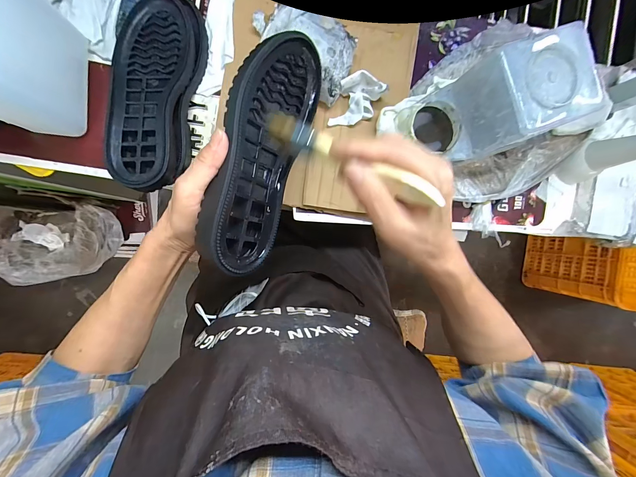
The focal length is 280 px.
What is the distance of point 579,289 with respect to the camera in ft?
3.634

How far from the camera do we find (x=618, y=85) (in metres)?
0.440

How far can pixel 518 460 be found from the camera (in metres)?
0.180

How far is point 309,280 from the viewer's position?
383mm

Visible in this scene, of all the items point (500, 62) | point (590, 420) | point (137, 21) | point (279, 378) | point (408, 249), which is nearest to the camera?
point (279, 378)

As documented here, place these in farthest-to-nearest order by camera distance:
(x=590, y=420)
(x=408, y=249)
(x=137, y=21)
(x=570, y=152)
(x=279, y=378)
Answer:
1. (x=570, y=152)
2. (x=137, y=21)
3. (x=590, y=420)
4. (x=408, y=249)
5. (x=279, y=378)

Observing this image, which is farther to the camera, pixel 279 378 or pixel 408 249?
pixel 408 249

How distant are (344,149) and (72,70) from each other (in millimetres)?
358

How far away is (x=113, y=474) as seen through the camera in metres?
0.144

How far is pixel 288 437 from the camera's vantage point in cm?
13.0

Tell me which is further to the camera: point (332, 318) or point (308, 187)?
point (308, 187)

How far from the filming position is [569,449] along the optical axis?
20.8 cm

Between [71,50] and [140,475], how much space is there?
1.398ft

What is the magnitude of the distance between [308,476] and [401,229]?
0.155 meters

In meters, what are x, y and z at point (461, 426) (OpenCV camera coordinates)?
(0.104, 0.136, 0.201)

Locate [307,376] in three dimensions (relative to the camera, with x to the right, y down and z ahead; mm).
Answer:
(-6, 87, 176)

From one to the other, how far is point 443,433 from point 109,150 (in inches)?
16.53

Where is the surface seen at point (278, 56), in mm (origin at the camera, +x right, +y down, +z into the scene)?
(-37, -171, 259)

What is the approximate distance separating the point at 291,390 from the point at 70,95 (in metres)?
0.411

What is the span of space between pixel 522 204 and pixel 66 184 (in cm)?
112.9

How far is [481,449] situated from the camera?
0.616 ft

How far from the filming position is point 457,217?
44.8 cm

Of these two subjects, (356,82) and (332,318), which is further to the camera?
(356,82)
